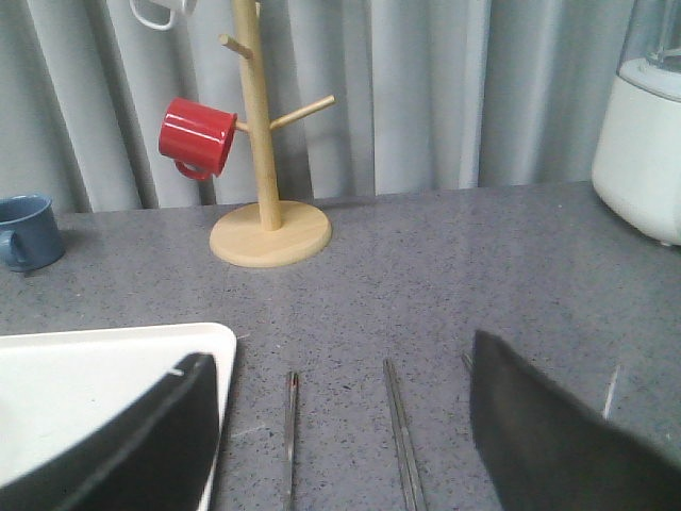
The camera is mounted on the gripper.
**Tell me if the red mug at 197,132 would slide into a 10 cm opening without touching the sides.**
yep

